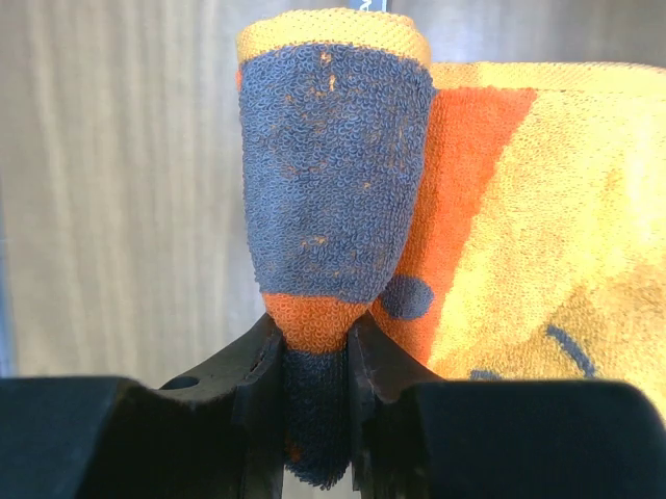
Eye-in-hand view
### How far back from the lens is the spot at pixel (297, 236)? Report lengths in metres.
0.108 m

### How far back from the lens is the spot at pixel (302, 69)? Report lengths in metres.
0.102 m

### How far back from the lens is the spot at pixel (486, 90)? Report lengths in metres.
0.135 m

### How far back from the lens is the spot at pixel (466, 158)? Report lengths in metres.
0.141 m

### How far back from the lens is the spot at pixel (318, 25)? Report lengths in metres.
0.100 m

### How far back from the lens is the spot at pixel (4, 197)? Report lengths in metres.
0.174 m

